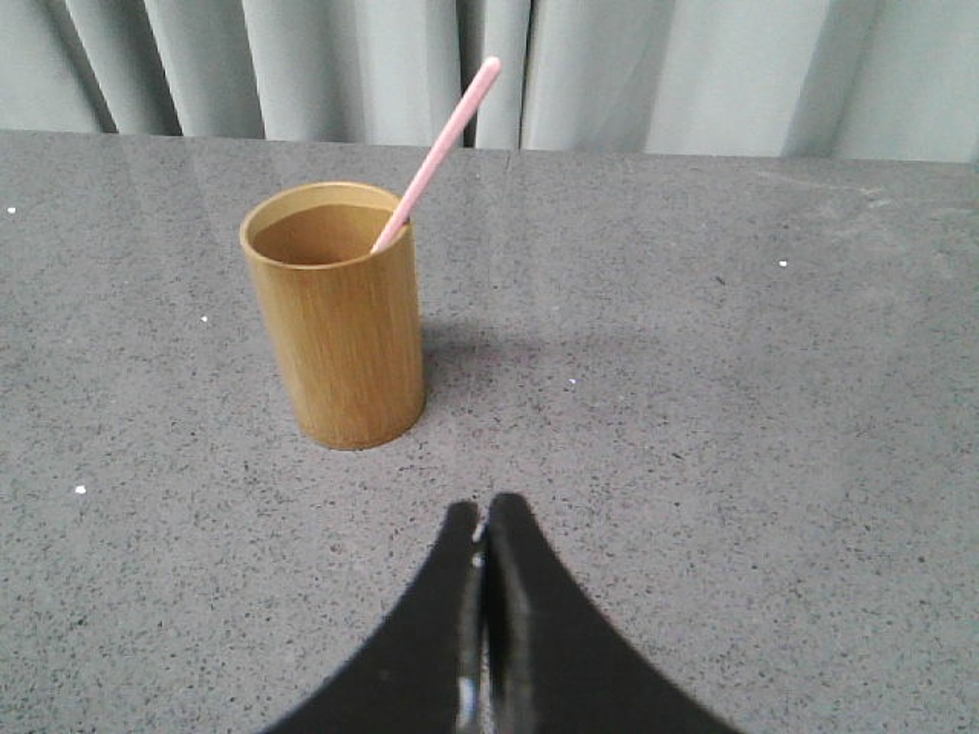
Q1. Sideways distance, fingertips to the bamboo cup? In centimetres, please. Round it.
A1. 7 cm to the left.

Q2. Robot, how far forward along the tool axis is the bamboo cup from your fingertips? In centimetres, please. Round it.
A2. 24 cm.

